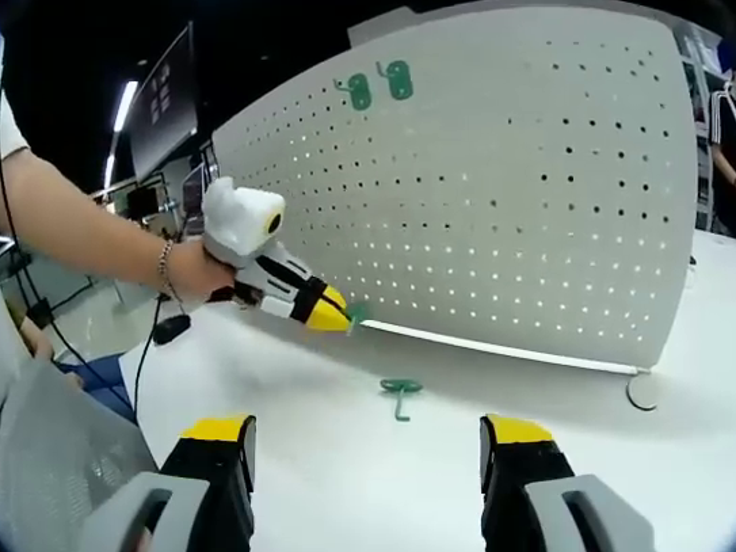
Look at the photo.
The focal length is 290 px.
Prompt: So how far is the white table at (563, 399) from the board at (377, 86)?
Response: 38.2 cm.

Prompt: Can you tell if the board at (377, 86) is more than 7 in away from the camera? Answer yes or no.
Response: Yes.

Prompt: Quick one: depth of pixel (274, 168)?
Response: 40.5 cm.

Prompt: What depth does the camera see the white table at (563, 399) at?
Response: 22.4 cm.

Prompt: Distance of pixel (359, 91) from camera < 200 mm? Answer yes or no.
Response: No.

